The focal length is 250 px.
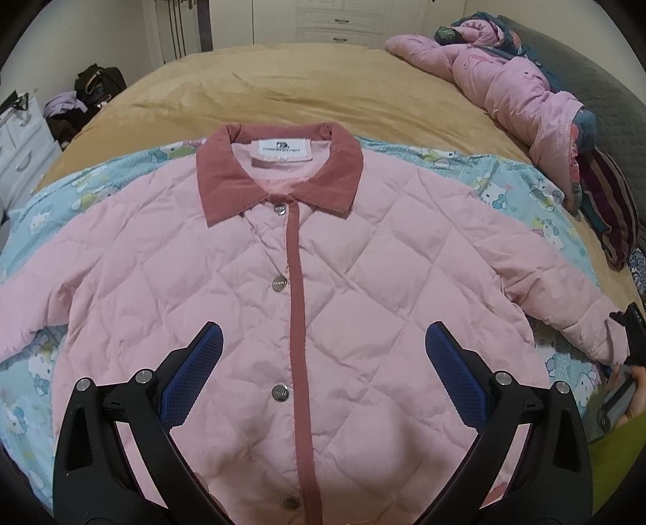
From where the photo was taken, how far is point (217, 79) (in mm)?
613

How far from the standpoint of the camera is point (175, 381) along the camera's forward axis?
6.5 centimetres

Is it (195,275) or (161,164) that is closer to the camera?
(195,275)

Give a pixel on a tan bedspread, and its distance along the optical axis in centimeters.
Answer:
(307,89), 53.2 centimeters

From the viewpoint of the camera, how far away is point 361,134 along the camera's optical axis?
0.408 metres

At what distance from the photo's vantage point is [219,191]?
0.879 feet

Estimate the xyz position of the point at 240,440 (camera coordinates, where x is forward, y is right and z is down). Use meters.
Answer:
(0.144, -0.063, 0.140)

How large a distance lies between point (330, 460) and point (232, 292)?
167 mm

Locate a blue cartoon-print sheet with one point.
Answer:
(537,202)

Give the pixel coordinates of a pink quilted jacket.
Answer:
(363, 291)

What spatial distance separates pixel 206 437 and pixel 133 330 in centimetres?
12.1

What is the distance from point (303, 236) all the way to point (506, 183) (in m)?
0.435

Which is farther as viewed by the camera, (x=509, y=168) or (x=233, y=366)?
(x=509, y=168)

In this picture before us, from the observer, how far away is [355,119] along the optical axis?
44.1 centimetres

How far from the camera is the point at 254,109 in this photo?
1.469 feet

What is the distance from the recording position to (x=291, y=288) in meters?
0.223

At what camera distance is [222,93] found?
0.510 m

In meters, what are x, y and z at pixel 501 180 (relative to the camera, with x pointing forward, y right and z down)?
(0.391, 0.360, -0.156)

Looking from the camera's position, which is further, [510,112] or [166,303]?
[510,112]

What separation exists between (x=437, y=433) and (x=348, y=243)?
0.200 m
